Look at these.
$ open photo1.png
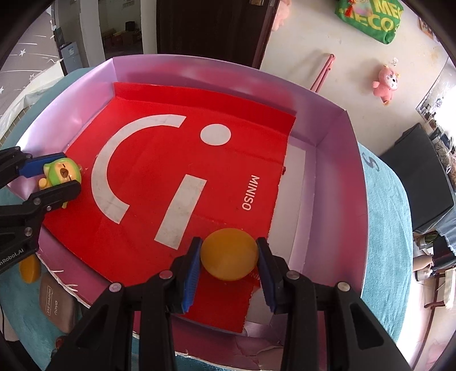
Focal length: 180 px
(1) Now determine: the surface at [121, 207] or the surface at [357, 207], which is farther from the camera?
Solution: The more distant is the surface at [121, 207].
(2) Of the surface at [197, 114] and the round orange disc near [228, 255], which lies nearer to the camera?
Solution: That would be the round orange disc near [228, 255].
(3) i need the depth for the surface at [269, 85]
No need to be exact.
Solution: Somewhere near 15 cm.
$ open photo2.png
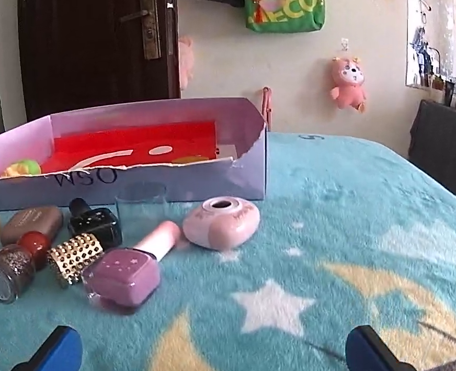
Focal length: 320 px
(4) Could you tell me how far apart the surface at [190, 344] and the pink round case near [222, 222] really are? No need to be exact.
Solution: Just about 8 cm.
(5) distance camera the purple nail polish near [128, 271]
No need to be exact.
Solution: 15 cm, roughly.
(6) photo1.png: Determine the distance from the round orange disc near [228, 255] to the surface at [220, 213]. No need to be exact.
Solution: Straight line: 4 cm.
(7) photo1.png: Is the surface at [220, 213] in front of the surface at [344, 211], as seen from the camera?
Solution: Nope
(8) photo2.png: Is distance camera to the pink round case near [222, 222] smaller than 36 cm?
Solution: Yep
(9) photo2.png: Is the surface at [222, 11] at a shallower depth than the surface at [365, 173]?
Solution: Nope
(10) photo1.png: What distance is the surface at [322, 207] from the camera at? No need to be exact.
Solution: Somewhere near 14 cm.
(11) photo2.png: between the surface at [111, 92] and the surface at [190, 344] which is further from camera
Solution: I think the surface at [111, 92].
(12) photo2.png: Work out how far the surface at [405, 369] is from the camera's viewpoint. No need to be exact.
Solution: Somewhere near 7 cm.
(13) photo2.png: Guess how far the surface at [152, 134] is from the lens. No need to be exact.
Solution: 46 cm, roughly.
